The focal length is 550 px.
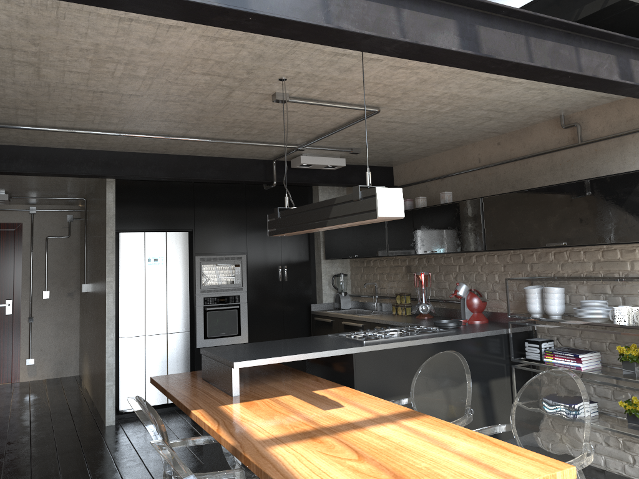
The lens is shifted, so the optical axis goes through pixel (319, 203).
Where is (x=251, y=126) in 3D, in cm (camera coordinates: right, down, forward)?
(-50, -56, 400)

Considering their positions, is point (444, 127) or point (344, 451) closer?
point (344, 451)

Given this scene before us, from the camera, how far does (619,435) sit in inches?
144

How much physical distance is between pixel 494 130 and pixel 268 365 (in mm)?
2548

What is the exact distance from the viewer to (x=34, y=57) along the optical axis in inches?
102

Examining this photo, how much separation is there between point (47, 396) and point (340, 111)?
5.40m

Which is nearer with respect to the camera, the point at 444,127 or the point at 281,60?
the point at 281,60

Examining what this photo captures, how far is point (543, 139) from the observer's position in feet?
13.9

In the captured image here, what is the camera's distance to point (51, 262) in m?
8.01

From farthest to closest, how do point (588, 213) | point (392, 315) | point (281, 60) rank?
1. point (392, 315)
2. point (588, 213)
3. point (281, 60)

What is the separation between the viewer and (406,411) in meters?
2.68

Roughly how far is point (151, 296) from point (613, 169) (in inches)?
174

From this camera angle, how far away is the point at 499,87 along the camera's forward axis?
332cm

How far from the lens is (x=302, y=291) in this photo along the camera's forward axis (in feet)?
21.5

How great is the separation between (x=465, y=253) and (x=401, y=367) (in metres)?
1.64

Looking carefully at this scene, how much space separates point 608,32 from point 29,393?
7294mm

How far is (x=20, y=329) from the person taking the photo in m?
7.74

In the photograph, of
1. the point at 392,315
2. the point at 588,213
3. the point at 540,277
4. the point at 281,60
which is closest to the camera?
the point at 281,60

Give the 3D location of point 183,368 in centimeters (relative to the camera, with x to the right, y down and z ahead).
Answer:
(-144, 174, 582)

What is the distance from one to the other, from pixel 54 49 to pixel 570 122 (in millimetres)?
3387

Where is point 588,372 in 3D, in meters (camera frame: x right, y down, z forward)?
(1.72, 1.08, 3.52)

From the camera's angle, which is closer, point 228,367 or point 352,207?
point 352,207

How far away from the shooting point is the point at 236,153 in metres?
4.92
